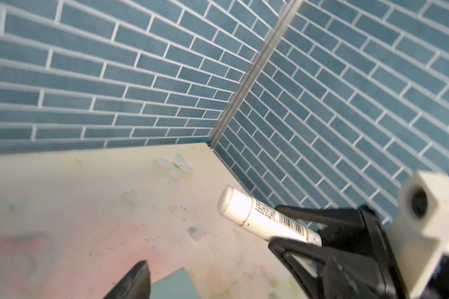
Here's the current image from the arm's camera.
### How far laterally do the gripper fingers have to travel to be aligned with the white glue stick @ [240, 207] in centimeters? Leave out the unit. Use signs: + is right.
0.6

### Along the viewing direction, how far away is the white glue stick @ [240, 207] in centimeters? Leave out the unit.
17.2

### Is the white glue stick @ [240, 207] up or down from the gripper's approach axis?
down

